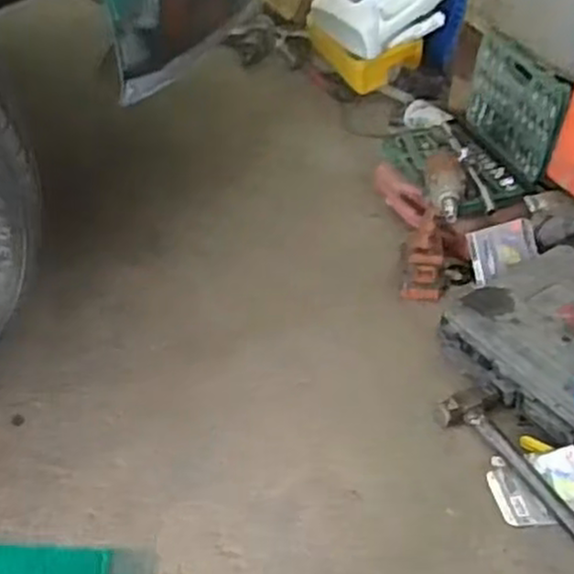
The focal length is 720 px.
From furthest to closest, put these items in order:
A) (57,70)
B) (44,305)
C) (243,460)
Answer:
(57,70) → (44,305) → (243,460)

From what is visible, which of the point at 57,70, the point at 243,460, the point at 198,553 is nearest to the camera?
the point at 198,553

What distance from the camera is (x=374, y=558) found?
94.2cm

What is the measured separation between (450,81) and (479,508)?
1005 millimetres

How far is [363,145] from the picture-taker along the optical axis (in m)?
1.778

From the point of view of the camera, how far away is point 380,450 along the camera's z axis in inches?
43.14

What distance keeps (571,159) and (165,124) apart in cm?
90.5

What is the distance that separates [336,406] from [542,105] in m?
0.682

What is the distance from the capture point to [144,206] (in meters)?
1.532

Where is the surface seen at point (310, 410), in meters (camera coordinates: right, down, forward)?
(0.037, 0.204, 1.142)

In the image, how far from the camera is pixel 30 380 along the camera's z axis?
114.6cm

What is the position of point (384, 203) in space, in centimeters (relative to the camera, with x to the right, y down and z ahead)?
(20.1, -16.0, 158.7)

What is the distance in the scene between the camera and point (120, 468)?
1.040 metres

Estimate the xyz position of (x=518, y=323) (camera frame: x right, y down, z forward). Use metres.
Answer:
(0.369, 0.068, 1.182)

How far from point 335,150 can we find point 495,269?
54.6cm

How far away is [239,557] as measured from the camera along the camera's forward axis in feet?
3.070

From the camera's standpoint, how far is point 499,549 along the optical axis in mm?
984

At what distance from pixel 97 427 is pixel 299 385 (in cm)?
33.4

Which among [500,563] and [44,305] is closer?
[500,563]

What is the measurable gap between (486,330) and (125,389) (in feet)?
1.939

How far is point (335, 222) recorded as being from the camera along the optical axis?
1.544 m

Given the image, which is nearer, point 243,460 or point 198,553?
point 198,553

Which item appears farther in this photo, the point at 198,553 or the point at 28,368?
the point at 28,368
